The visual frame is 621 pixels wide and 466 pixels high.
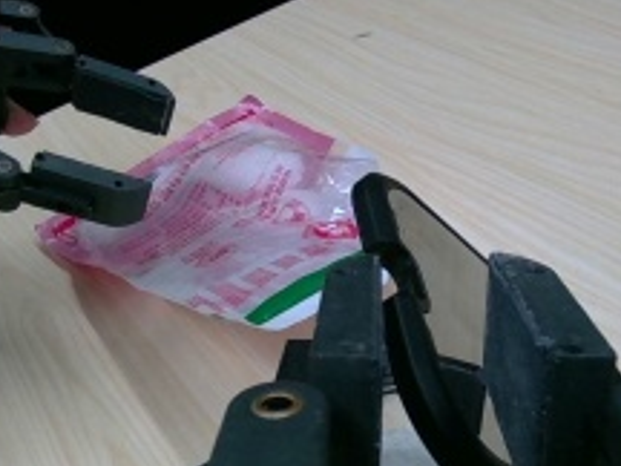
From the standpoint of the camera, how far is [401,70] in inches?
18.03

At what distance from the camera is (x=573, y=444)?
0.241ft

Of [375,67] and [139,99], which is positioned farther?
[375,67]

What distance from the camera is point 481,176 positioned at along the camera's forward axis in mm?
354

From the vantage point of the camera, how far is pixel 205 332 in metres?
0.31

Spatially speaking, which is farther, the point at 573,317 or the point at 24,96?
the point at 24,96

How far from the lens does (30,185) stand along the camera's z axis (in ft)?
0.74

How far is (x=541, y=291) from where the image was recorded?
88mm

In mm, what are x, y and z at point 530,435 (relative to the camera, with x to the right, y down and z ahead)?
(29, 26, 77)

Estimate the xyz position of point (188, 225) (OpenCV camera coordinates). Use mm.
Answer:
(-61, -3, 331)

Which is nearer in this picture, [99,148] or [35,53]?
[35,53]

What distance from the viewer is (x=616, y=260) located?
28.9 centimetres

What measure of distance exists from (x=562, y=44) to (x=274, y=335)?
0.32 m

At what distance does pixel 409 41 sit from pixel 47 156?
33.6 centimetres

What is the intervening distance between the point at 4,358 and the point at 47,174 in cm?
14.0

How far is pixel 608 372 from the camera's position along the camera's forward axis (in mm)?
71

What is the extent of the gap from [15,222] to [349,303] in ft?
1.20

